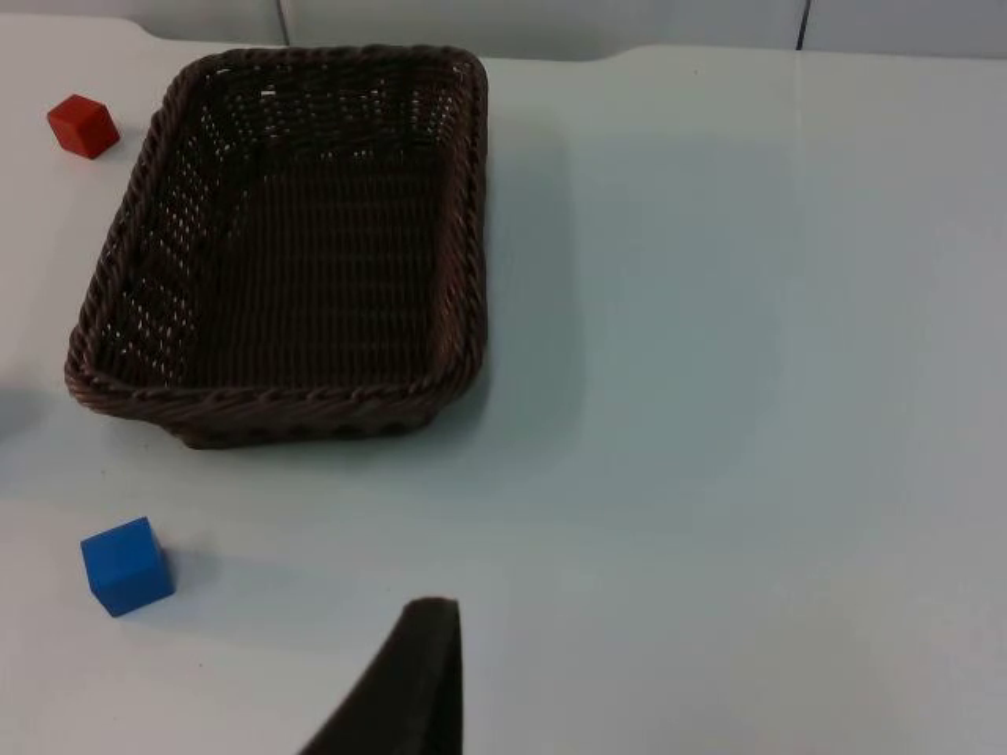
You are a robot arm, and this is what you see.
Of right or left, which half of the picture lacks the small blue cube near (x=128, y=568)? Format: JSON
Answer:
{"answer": "right"}
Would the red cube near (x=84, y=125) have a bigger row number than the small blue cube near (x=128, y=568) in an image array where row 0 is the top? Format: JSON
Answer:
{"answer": "no"}
